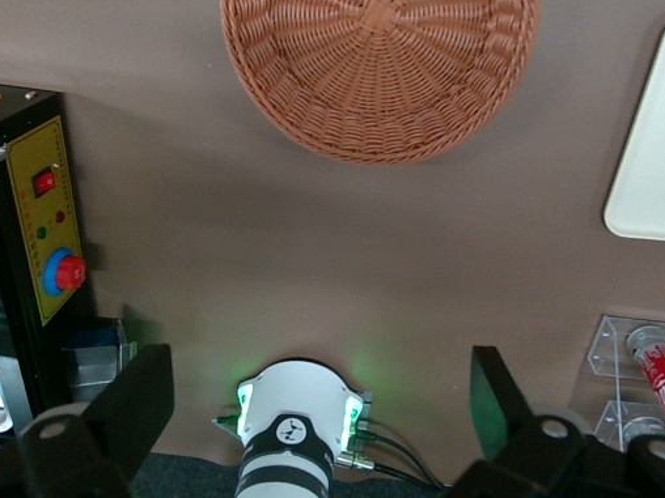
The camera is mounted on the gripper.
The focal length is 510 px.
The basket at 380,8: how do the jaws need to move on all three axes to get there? Right 3.1 cm; up 17.6 cm; forward 38.1 cm
